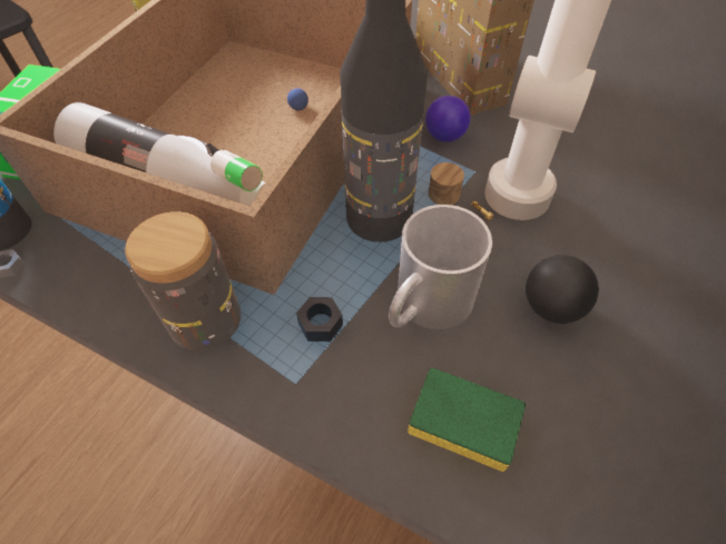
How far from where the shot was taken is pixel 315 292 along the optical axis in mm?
539

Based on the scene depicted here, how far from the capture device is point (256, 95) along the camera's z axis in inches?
28.78

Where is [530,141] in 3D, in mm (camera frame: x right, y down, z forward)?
(171, -133, 526)

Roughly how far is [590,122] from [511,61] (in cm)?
14.1

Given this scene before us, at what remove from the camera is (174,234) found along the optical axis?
41.9 centimetres

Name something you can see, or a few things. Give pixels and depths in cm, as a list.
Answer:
- nut (3,259): 56.0 cm
- ball (448,118): 63.4 cm
- battery (236,170): 48.7 cm

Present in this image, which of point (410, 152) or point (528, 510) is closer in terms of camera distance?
point (528, 510)

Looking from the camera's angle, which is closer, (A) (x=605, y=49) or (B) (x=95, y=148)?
(B) (x=95, y=148)

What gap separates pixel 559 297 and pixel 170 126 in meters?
0.533

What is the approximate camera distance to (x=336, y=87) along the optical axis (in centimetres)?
74.1

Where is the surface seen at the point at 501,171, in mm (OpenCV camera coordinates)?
(160, -115, 595)

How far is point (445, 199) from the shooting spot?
60.2cm

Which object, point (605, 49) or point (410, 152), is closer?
point (410, 152)

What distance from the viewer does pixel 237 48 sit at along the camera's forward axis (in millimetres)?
800

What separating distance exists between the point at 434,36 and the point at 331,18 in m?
0.145

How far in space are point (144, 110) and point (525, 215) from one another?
50.6cm

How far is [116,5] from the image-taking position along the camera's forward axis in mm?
2332

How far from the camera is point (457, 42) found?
0.675 meters
